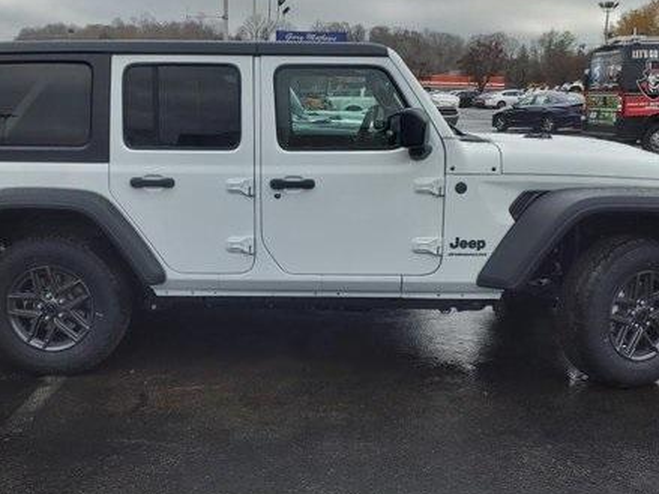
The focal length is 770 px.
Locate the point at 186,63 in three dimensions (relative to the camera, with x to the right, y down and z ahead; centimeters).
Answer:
(-84, -108, 446)

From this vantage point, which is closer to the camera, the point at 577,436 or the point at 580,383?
the point at 577,436

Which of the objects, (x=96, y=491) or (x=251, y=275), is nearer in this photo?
(x=96, y=491)

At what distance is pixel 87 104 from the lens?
444 centimetres

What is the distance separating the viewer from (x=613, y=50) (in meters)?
19.2

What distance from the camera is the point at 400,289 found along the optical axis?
4.59 meters

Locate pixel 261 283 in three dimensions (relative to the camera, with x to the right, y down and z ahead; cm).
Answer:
(-40, 21, 460)

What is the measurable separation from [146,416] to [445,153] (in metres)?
2.24

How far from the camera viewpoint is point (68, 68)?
14.6 ft

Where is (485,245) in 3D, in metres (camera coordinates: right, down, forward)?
(0.90, -0.01, 4.55)

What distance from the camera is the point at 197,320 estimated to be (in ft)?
19.4

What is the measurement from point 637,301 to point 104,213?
3131 millimetres

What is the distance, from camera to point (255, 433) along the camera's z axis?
3985mm

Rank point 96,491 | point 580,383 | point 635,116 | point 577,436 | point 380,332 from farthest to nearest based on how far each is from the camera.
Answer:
point 635,116 > point 380,332 > point 580,383 > point 577,436 > point 96,491

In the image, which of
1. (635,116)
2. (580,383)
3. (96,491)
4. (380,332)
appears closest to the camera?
(96,491)

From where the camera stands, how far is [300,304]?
4667mm

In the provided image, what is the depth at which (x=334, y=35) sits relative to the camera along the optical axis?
40.3 ft

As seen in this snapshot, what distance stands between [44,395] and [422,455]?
218 cm

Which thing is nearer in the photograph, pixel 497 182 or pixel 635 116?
pixel 497 182

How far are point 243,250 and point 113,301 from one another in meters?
0.84

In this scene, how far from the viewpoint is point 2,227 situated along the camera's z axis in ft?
15.1

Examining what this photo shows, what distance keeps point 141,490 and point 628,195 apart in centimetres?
301

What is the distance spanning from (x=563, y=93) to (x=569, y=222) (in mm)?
30628
